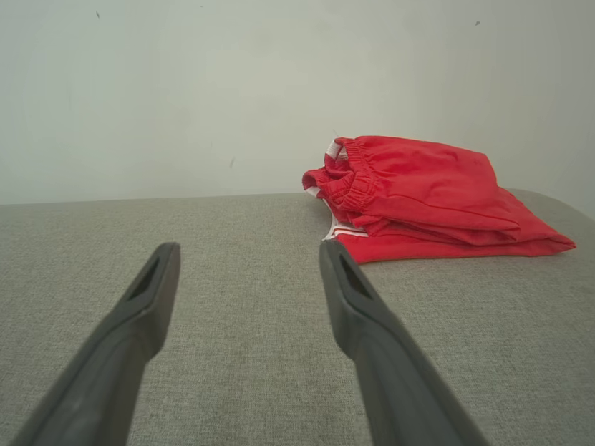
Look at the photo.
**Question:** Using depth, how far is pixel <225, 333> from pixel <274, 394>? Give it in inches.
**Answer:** 2.1 inches

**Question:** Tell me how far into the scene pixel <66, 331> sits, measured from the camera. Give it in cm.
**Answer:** 22.1 centimeters

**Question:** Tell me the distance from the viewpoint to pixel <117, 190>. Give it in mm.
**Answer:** 586 millimeters

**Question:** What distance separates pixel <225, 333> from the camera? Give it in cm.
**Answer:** 22.3 centimeters

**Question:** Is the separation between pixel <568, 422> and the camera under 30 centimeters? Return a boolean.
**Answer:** true

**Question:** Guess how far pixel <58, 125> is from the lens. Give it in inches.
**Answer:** 21.2 inches

